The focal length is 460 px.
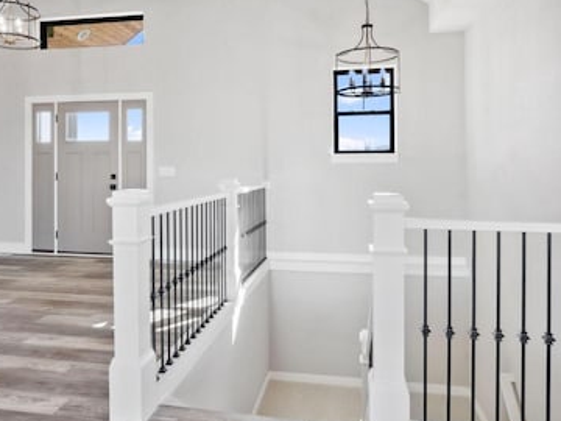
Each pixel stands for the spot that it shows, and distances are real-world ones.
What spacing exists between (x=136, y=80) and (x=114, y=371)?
402cm

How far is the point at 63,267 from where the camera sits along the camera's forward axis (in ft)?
16.7

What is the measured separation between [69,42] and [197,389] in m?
4.50

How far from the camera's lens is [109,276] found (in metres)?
4.74

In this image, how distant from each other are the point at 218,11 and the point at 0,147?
10.6ft

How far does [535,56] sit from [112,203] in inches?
108

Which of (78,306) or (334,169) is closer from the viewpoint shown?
(78,306)

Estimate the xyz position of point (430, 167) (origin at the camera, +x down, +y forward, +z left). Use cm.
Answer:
(-48, 500, -164)

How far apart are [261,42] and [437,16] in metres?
1.91

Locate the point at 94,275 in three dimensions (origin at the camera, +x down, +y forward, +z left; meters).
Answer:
(0.65, 4.80, 1.92)

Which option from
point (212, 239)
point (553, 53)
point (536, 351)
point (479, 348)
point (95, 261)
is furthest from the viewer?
point (95, 261)

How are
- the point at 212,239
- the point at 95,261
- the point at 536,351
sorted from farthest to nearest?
the point at 95,261 → the point at 212,239 → the point at 536,351

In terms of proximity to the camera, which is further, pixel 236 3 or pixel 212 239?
pixel 236 3

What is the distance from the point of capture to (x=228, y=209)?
13.0ft

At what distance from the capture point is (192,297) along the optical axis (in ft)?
12.3

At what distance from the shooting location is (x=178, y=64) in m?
5.26

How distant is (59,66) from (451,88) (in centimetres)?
462

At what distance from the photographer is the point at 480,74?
4203 millimetres

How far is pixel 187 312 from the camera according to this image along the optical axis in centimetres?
331

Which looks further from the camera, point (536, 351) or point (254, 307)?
point (254, 307)

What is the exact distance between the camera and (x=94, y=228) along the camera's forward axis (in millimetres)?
5629

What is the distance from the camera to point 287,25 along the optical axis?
504 centimetres

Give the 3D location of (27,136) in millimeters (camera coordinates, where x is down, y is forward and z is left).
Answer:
(-934, 5611, 3150)
